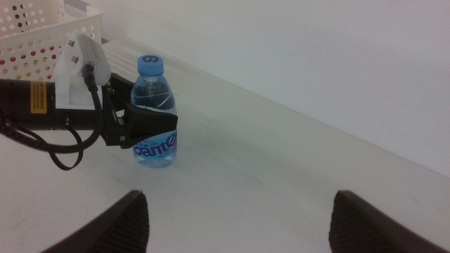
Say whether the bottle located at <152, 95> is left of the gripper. yes
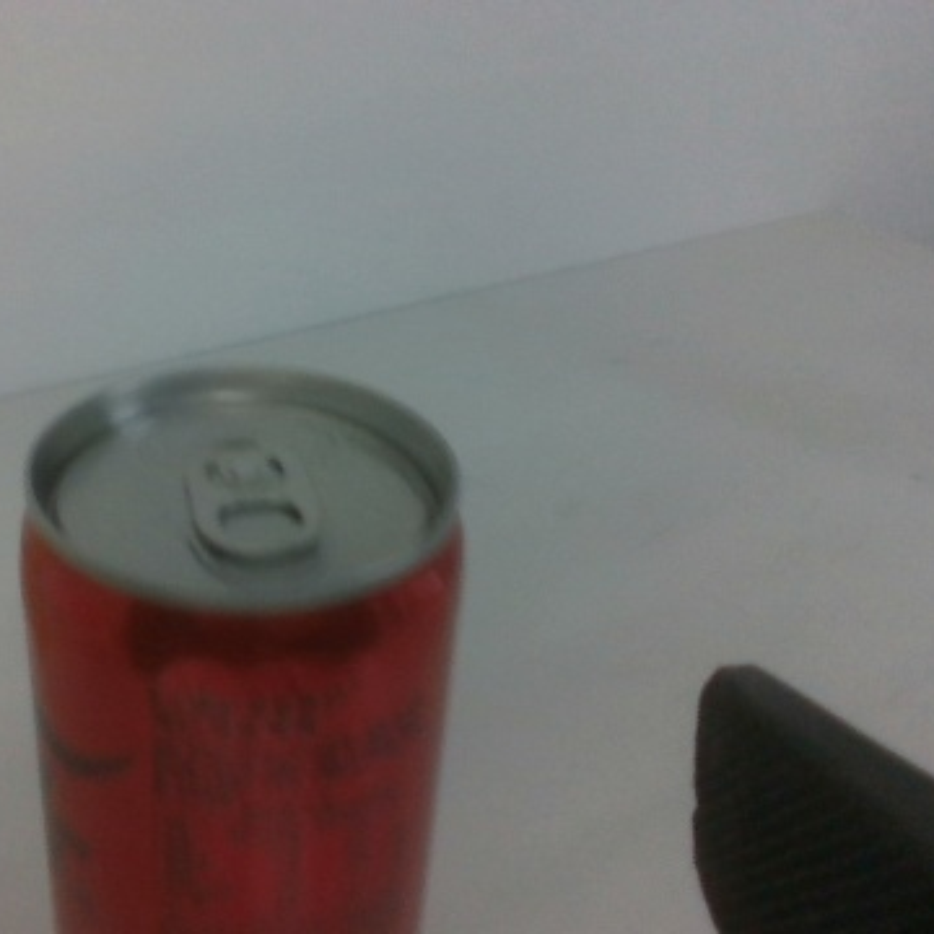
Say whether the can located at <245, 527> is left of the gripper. yes
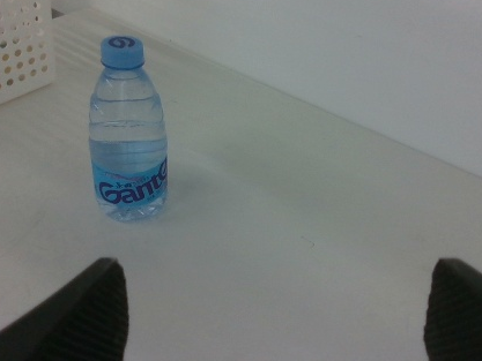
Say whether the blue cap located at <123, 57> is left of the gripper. yes
